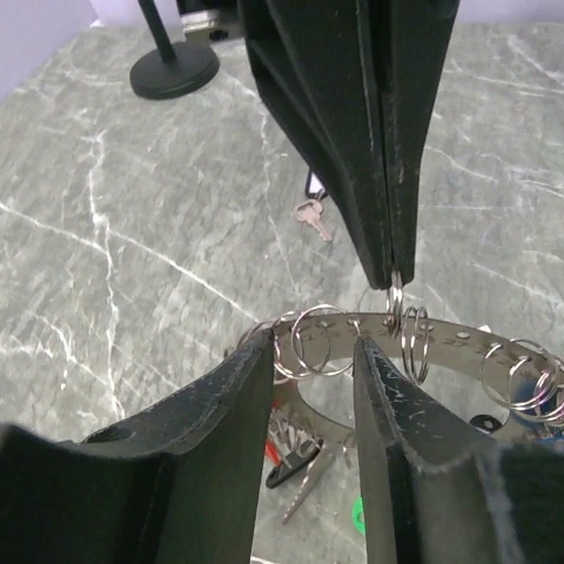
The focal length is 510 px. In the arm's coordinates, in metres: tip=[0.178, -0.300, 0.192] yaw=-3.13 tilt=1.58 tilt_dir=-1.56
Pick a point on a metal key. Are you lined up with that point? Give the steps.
Metal key: pixel (308, 210)
Where the gripper would land if lowered vertically: (373, 517)
Error right in the picture ≈ -0.045 m
Error up in the picture ≈ 0.251 m
Picture right, in the arm's axes = (cos(yaw), sin(yaw)) = (cos(-3.13), sin(-3.13)) = (-1.000, -0.012)
Picture up, in the arm's axes = (-sin(yaw), cos(yaw)) = (0.012, -1.000)
Move = error right × picture right + error up × picture up = -0.045 × (-1.000, -0.012) + 0.251 × (0.012, -1.000) = (0.048, -0.250) m
New position = tip + move = (0.178, -0.300) + (0.048, -0.250) = (0.226, -0.550) m
Distance to move = √(0.048² + (-0.250)²) = 0.255 m
Lined up (within 0.02 m)? 0.255 ≥ 0.02, so no
